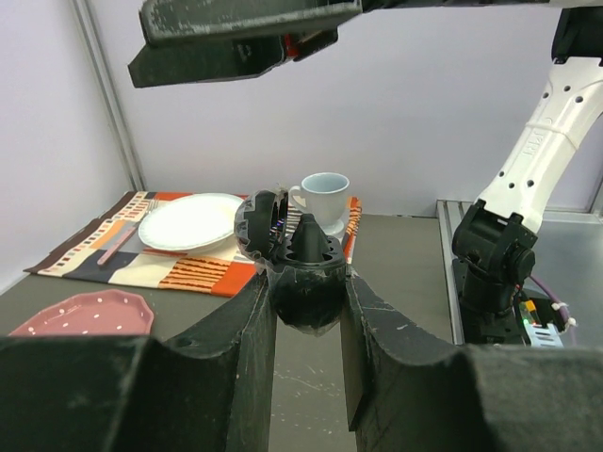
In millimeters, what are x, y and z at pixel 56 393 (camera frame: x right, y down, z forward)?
(-21, 14, 31)

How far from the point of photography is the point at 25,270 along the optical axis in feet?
2.126

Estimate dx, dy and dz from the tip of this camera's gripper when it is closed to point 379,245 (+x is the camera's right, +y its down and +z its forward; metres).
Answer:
(0.130, 0.014, 0.514)

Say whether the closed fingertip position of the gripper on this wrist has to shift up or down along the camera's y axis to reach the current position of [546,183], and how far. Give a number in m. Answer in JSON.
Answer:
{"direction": "up", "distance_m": 0.068}

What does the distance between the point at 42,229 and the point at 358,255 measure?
597 millimetres

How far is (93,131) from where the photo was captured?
0.795 metres

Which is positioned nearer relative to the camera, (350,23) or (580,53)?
(580,53)

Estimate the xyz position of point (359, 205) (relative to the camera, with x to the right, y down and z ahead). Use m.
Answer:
(0.110, -0.043, 0.768)

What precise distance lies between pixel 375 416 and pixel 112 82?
3.064 feet

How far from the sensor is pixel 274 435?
38.1 centimetres

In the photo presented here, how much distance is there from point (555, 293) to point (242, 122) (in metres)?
0.645

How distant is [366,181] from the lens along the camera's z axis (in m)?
0.795

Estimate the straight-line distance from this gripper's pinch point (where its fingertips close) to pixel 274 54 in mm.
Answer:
142

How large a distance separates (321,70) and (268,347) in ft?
2.223

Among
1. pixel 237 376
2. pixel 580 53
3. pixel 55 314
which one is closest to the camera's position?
pixel 237 376

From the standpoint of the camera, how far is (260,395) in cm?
9.1

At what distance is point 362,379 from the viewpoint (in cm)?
7.7

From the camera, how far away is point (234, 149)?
2.693 ft

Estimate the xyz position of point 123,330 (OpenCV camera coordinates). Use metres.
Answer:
(-0.251, 0.144, 0.503)

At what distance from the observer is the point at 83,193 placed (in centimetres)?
78.2

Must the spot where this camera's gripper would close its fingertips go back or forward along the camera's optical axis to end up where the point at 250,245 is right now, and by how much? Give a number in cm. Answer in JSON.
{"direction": "back", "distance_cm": 3.6}

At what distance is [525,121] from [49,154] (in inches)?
35.43

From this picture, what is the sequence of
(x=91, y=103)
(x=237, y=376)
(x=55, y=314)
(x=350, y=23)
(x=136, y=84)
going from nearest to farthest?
(x=237, y=376) < (x=136, y=84) < (x=55, y=314) < (x=350, y=23) < (x=91, y=103)

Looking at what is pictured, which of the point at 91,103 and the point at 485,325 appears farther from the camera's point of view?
the point at 91,103

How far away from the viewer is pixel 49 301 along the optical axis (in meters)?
0.577

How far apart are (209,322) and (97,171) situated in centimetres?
86.2

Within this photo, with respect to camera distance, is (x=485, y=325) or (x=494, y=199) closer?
(x=494, y=199)
